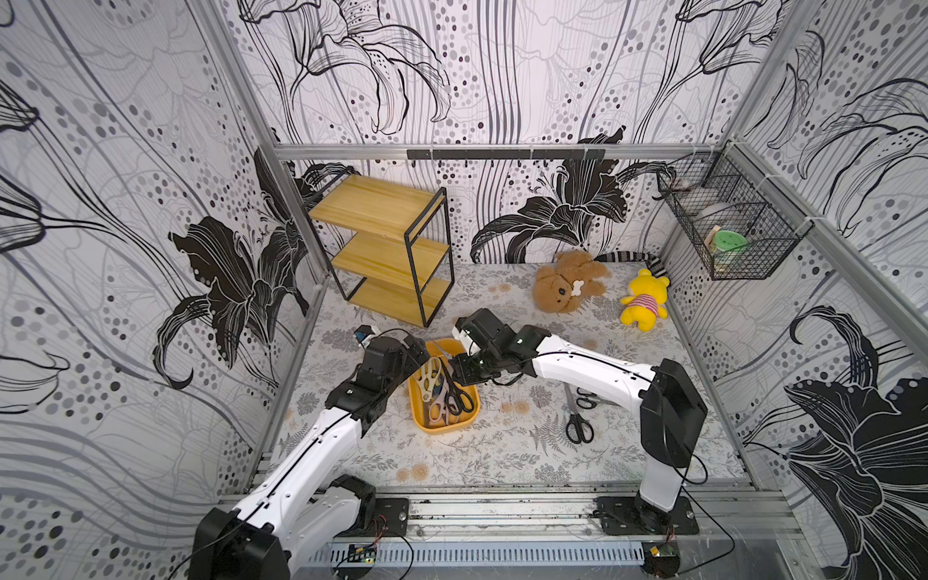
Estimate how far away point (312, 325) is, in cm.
111.1
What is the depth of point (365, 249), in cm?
104.6
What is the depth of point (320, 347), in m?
1.037
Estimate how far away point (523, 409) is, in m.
0.908
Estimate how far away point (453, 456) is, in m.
0.839
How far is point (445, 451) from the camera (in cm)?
84.5
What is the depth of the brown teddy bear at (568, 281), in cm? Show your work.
Opposite edges: (534, 300), (601, 262)
Physical size: about 23.1 cm
Apparent size = sqrt((601 - 534)^2 + (300 - 262)^2) = 77 px
Focal length: about 350 px
Distance = focal length * physical size / apparent size = 350 * 23.1 / 77 = 105.0 cm
